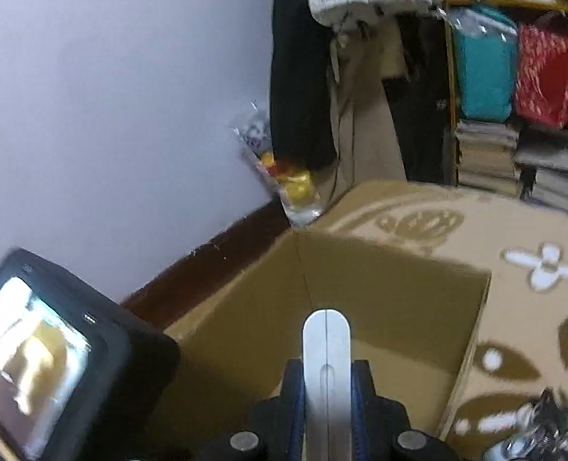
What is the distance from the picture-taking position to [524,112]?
77.4cm

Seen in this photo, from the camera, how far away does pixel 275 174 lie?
1164mm

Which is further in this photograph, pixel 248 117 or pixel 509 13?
pixel 248 117

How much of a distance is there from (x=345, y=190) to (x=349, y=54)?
44.1 centimetres

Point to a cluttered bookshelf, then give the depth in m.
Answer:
(563, 94), 0.667 m

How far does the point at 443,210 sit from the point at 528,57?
0.610 metres

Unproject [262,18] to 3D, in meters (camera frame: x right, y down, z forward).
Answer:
(-0.092, -0.731, 1.095)

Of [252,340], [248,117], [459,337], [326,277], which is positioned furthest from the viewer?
[248,117]

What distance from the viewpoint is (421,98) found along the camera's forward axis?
106.4 centimetres

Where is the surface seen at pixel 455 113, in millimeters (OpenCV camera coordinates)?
(497, -367, 962)

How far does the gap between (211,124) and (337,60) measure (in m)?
0.442

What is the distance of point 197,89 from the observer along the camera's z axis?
1.060 meters

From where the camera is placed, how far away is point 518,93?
76.7 centimetres

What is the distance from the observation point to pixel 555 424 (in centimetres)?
16.2

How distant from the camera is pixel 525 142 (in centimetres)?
89.8

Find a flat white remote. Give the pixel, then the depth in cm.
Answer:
(327, 417), 10.0 cm

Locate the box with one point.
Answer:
[387,292]

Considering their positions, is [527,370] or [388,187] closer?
[527,370]

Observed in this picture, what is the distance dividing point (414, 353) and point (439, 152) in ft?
3.207

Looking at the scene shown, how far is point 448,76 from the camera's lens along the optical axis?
923 millimetres
